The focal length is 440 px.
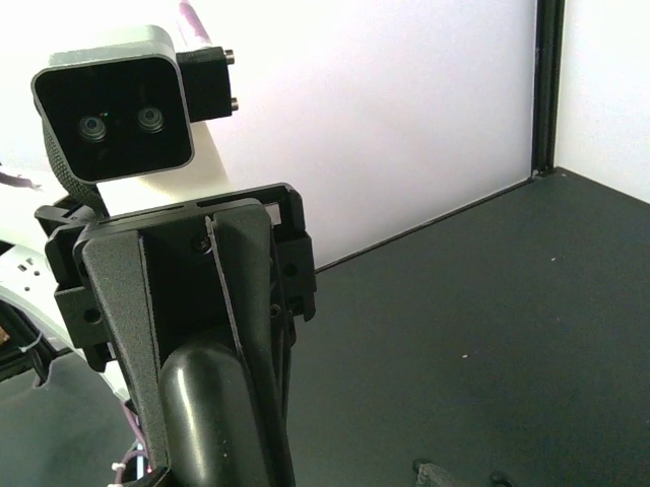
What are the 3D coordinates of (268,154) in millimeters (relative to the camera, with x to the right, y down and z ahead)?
(-91, -142, 700)

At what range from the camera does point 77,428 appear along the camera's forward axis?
1.960 ft

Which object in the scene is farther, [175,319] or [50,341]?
[50,341]

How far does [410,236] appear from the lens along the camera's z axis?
802 millimetres

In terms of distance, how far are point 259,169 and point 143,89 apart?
584 mm

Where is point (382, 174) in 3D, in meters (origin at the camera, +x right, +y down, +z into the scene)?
(0.100, -0.124, 0.796)

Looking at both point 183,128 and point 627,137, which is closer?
point 183,128

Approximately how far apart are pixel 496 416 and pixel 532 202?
0.44 metres

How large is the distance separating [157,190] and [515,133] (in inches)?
32.95

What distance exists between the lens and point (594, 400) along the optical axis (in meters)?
0.49

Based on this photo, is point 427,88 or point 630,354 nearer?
point 630,354

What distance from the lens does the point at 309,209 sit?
77.5cm

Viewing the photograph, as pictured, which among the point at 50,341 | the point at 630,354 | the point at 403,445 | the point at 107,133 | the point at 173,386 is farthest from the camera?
the point at 50,341

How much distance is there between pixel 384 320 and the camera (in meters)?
0.65

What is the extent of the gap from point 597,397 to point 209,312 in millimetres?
497

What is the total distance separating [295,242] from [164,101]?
0.248 ft

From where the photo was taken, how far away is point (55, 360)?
0.73 meters

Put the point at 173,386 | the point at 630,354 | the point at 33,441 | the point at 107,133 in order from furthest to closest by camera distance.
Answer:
the point at 33,441, the point at 630,354, the point at 107,133, the point at 173,386

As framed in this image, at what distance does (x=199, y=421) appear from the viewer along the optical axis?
0.10 meters

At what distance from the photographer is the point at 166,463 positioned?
11.1cm

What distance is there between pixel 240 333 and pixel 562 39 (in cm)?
85.1

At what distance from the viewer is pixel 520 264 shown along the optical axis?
68.4 cm

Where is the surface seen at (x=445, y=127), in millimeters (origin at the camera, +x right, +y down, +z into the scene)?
(211, -206, 801)
